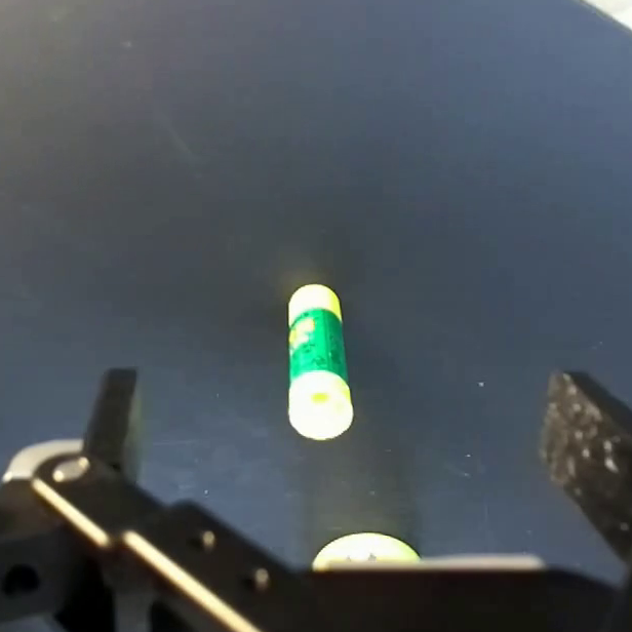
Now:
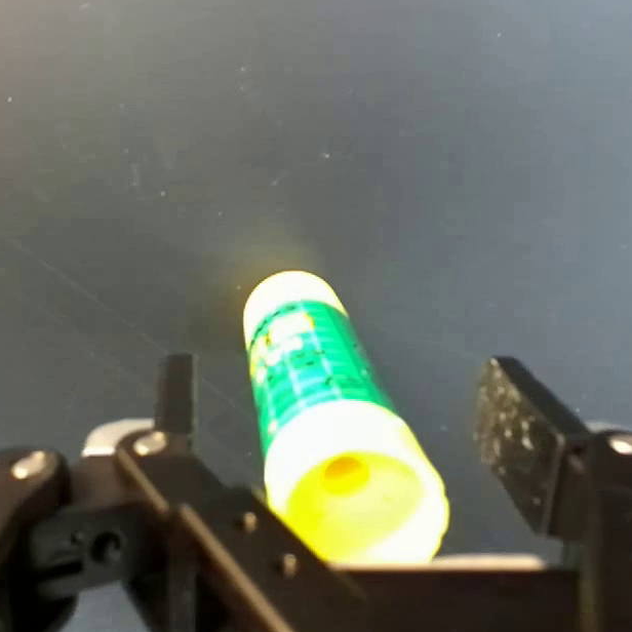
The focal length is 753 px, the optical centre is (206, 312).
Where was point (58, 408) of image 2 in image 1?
[202, 356]
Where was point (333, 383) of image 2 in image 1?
[315, 362]
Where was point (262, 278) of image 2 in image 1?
[298, 288]
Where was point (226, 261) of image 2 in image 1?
[279, 281]
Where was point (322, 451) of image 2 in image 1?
[308, 391]
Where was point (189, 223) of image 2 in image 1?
[258, 266]
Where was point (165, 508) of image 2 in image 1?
on the gripper
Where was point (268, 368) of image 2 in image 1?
[294, 349]
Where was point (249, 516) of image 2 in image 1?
on the gripper
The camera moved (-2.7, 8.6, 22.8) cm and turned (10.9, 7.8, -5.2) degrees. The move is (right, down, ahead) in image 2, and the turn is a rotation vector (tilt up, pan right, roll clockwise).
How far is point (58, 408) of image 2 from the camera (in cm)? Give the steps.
Same point in image 1: (202, 356)
Lens distortion: small
With the camera's turn undone = (202, 356) rotated by (-10.9, -7.8, 5.2) degrees = (86, 499)
Disparity in y = 499 − 408 = 91 px
Pixels from centre = 499 − 312 = 187 px
Depth = (focal length × move down − pixels from centre × move ahead) / disparity = (753 × 8.6 − 187 × 22.8) / 91 = (6475.8 − 4263.6) / 91 = 2212.2 / 91 = 24.3 cm
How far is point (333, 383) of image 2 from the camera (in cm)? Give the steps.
Same point in image 1: (315, 362)
Lens distortion: small
With the camera's turn undone = (315, 362) rotated by (-10.9, -7.8, 5.2) degrees = (202, 514)
Disparity in x = 202 − 333 = -131 px
Pixels from centre = 202 − 206 = -4 px
Depth = (focal length × move right − pixels from centre × move ahead) / disparity = (753 × (-2.7) − (-4) × 22.8) / (-131) = (-2033.1 − (-91.2)) / (-131) = -1941.9 / (-131) = 14.8 cm
